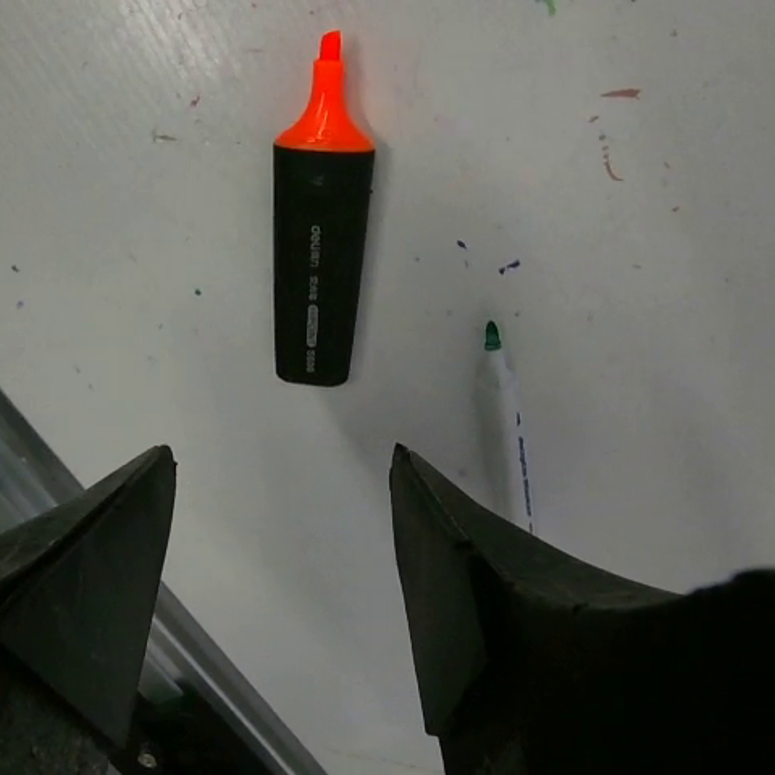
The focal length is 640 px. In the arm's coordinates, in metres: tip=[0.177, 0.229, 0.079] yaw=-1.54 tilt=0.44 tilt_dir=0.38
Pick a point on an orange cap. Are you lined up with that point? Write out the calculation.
Orange cap: pixel (326, 128)
Spot straight below the gripper: (315, 363)
Gap right in the picture ≈ 0.003 m
Gap up in the picture ≈ 0.069 m
Picture right, in the arm's axes = (cos(yaw), sin(yaw)) = (cos(-1.54), sin(-1.54)) = (0.031, -1.000)
Picture up, in the arm's axes = (-sin(yaw), cos(yaw)) = (1.000, 0.031)
Move = gap right * picture right + gap up * picture up = 0.003 * (0.031, -1.000) + 0.069 * (1.000, 0.031) = (0.069, -0.001) m
New position = tip + move = (0.177, 0.229) + (0.069, -0.001) = (0.246, 0.228) m
Distance to move = sqrt(0.069^2 + (-0.001)^2) = 0.069 m
Lined up (within 0.02 m)? 0.069 >= 0.02, so no
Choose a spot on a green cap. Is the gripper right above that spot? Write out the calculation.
Green cap: pixel (491, 343)
Spot straight below the gripper: (315, 363)
Gap right in the picture ≈ 0.053 m
Gap up in the picture ≈ 0.007 m
Picture right, in the arm's axes = (cos(yaw), sin(yaw)) = (cos(-1.54), sin(-1.54)) = (0.031, -1.000)
Picture up, in the arm's axes = (-sin(yaw), cos(yaw)) = (1.000, 0.031)
Move = gap right * picture right + gap up * picture up = 0.053 * (0.031, -1.000) + 0.007 * (1.000, 0.031) = (0.009, -0.053) m
New position = tip + move = (0.177, 0.229) + (0.009, -0.053) = (0.186, 0.176) m
Distance to move = sqrt(0.009^2 + (-0.053)^2) = 0.054 m
Lined up (within 0.02 m)? 0.054 >= 0.02, so no
